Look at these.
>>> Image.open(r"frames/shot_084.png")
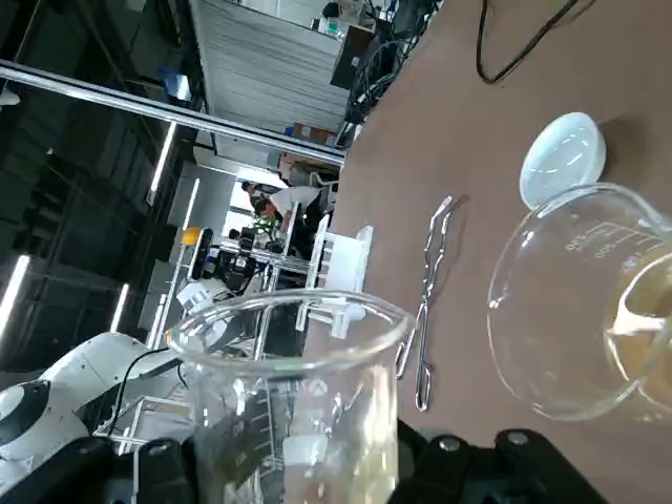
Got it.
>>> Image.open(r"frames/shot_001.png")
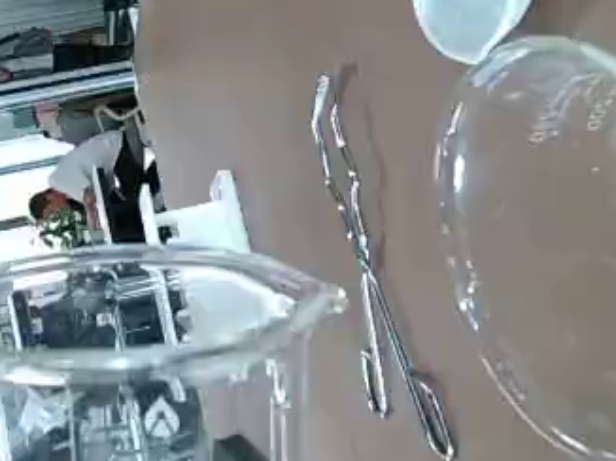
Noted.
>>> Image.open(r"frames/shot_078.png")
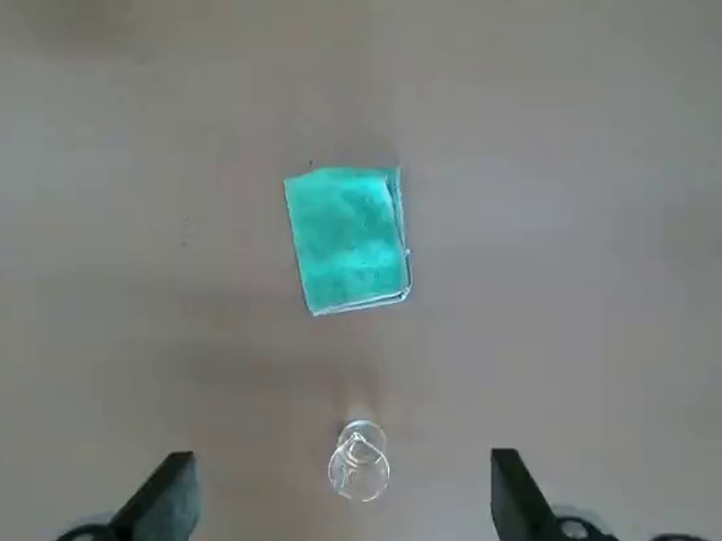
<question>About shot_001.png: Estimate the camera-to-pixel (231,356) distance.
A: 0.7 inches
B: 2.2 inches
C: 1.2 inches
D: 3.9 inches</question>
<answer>D</answer>
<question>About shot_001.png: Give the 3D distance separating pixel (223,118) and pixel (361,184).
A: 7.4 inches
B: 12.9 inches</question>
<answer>B</answer>
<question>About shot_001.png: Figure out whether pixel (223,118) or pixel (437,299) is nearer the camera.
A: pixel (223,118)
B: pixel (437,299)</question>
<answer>B</answer>
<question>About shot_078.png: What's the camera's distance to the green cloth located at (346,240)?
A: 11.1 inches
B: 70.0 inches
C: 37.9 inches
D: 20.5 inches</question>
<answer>D</answer>
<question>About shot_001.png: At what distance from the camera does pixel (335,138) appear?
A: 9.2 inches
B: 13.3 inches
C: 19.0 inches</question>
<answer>C</answer>
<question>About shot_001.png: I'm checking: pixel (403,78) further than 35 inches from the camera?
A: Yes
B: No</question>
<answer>B</answer>
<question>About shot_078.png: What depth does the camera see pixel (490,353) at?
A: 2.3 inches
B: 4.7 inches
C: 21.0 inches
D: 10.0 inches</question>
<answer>C</answer>
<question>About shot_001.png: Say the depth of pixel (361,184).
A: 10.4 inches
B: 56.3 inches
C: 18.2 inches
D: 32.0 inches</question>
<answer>C</answer>
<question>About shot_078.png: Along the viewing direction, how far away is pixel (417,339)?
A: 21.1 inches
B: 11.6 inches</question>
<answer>A</answer>
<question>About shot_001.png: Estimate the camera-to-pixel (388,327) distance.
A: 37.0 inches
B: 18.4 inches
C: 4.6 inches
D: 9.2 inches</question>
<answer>B</answer>
